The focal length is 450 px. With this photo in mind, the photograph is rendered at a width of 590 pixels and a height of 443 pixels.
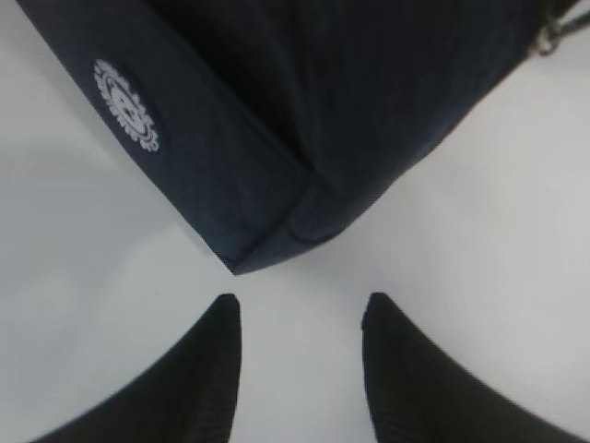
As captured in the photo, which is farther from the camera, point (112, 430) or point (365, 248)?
point (365, 248)

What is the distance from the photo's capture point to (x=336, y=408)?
22.0 cm

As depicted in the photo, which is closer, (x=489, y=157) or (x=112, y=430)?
(x=112, y=430)

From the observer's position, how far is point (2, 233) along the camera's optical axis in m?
0.211

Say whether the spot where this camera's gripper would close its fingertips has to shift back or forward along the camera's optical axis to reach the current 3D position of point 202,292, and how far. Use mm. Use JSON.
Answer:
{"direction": "forward", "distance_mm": 99}

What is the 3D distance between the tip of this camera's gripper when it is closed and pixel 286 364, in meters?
0.109

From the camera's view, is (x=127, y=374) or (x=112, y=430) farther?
(x=127, y=374)

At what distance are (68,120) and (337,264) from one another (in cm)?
14.9

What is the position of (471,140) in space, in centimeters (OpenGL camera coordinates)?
(9.8, 3.6, -25.2)

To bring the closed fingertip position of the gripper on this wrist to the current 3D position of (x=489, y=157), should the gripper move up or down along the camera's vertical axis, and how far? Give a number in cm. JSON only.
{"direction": "up", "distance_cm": 6.3}

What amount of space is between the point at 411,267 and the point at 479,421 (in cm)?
17.4

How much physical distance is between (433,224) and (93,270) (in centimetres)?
17.2

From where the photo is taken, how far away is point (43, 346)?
0.207 metres

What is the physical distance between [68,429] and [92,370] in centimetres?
16.5

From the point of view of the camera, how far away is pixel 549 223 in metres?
0.250

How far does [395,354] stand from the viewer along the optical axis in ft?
0.292

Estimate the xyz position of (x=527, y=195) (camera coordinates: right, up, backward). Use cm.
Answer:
(12.8, 0.6, -25.1)

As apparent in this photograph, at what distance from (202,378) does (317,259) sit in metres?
0.154

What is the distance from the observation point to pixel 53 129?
8.61 inches

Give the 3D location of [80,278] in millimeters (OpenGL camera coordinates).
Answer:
(-100, -33, -213)

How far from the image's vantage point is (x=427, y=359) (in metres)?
0.085

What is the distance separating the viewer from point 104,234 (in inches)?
8.52

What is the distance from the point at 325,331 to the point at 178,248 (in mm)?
83

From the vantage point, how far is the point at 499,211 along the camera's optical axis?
0.248 meters

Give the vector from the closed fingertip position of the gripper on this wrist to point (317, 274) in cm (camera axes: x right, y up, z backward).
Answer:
(0.9, 0.1, -10.9)
